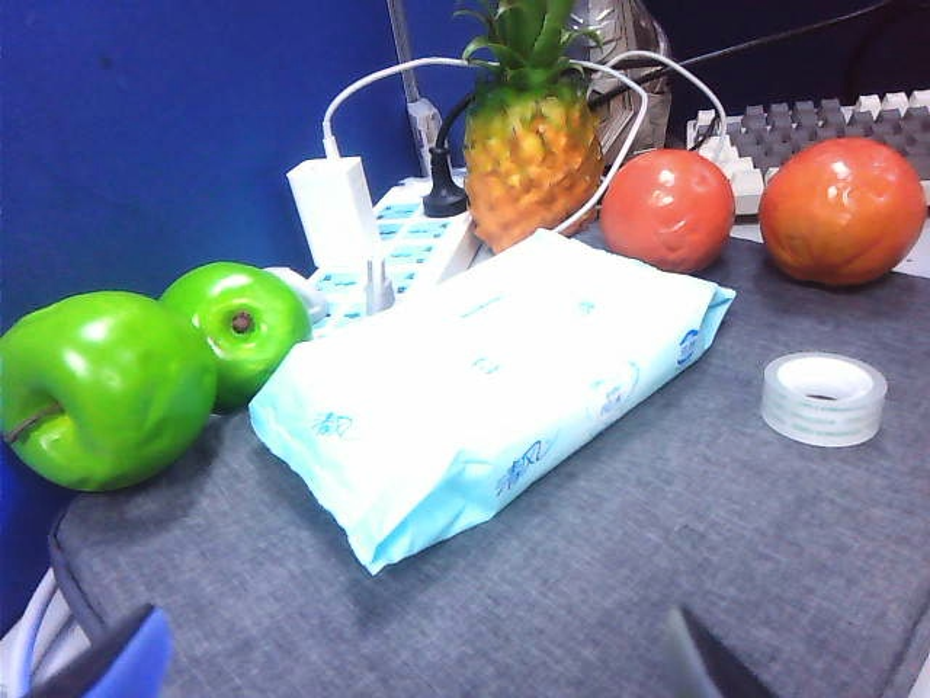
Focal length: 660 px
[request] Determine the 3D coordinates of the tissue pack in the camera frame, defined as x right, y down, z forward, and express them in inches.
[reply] (0.1, 0.6, 10.5)
